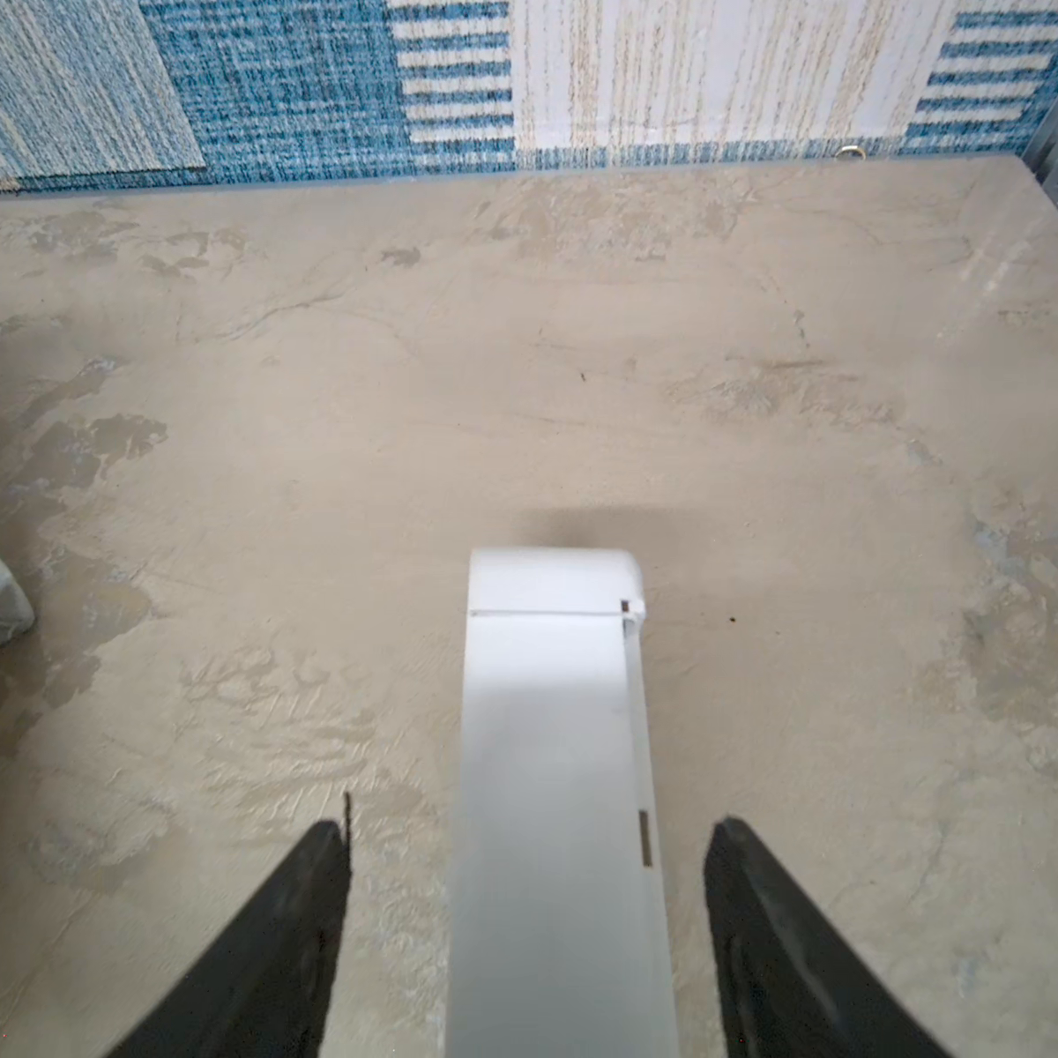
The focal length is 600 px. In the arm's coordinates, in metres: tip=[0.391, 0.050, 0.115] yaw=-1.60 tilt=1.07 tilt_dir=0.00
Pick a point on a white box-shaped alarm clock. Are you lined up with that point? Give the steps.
White box-shaped alarm clock: pixel (552, 733)
Where the gripper would land if lowered straight down: (538, 885)
Offset right in the image: about 0.003 m
Offset up in the image: about 0.028 m
Image right, in the arm's axes = (cos(yaw), sin(yaw)) = (cos(-1.60), sin(-1.60)) = (-0.029, -1.000)
Image up, in the arm's axes = (-sin(yaw), cos(yaw)) = (1.000, -0.029)
Move = offset right * image right + offset up * image up = 0.003 * (-0.029, -1.000) + 0.028 * (1.000, -0.029) = (0.028, -0.004) m
Goal = tip + move = (0.391, 0.050) + (0.028, -0.004) = (0.419, 0.046) m
Distance to move = sqrt(0.028^2 + (-0.004)^2) = 0.028 m
Lined up (within 0.02 m)? 0.028 >= 0.02, so no
